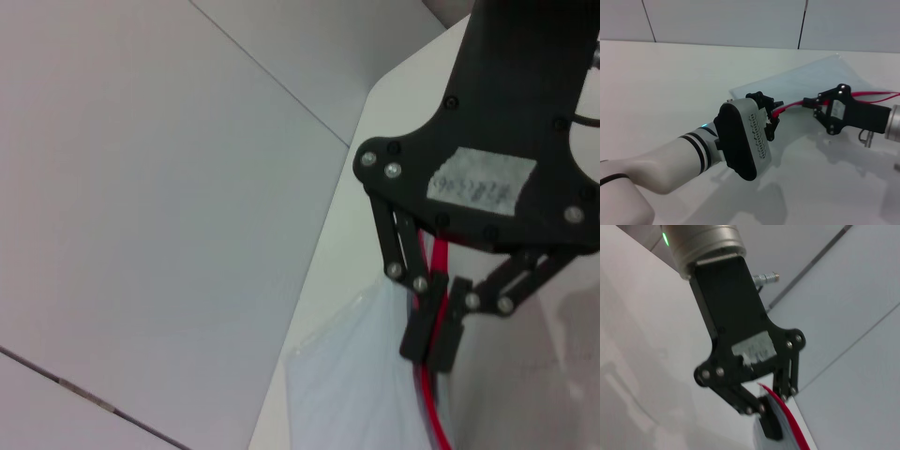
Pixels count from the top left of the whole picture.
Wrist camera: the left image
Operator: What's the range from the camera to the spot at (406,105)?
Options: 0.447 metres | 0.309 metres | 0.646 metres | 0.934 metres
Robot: 0.646 metres
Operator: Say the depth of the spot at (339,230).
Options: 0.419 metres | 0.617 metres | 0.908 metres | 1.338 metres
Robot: 0.617 metres
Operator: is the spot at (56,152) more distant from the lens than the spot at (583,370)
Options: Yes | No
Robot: Yes
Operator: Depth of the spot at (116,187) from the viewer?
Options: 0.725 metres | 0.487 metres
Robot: 0.487 metres
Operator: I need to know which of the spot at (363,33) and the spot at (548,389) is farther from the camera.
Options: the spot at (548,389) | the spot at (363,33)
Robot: the spot at (363,33)
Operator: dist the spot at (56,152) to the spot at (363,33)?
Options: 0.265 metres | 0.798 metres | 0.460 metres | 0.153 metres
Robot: 0.460 metres
